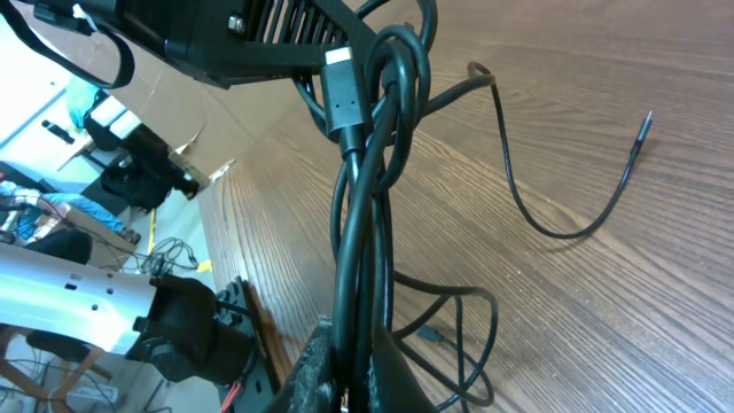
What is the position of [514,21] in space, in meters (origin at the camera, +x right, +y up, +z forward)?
(0.261, 0.318, 0.640)

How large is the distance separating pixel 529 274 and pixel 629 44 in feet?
1.129

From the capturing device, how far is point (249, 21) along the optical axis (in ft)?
0.511

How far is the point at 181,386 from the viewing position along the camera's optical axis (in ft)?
5.849

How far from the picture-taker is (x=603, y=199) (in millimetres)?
367

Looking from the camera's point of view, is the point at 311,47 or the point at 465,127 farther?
the point at 465,127

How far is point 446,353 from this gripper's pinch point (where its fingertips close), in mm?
295

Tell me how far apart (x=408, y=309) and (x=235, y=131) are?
26.43 inches

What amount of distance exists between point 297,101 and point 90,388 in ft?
6.816

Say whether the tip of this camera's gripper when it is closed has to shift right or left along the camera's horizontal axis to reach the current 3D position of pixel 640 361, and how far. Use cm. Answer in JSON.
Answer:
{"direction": "right", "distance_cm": 20.8}

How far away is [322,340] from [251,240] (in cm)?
61.3

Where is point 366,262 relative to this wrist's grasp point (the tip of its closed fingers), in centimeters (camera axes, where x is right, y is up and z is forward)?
(0.1, 2.1, -0.4)

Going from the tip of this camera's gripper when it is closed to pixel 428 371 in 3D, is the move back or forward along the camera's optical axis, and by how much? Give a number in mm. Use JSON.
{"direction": "forward", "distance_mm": 238}

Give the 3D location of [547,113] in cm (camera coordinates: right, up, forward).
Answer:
(23.6, 11.7, 47.4)

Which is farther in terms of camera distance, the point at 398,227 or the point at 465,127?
the point at 465,127

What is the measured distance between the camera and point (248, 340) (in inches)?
17.74

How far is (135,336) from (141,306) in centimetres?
2.7

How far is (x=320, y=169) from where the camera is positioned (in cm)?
68.2

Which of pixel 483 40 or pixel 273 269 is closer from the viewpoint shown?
pixel 273 269

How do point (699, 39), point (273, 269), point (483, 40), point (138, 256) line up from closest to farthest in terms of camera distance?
point (699, 39)
point (273, 269)
point (483, 40)
point (138, 256)

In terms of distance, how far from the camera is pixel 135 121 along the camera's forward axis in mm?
1291

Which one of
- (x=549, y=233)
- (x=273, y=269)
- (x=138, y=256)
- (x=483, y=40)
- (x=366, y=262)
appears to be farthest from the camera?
(x=138, y=256)

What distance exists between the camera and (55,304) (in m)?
0.311

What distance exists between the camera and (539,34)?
0.580 meters

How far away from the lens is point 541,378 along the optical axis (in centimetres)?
30.3

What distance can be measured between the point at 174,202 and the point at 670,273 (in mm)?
3691

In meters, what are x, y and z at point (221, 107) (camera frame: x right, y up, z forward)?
(-0.329, 0.226, 0.860)
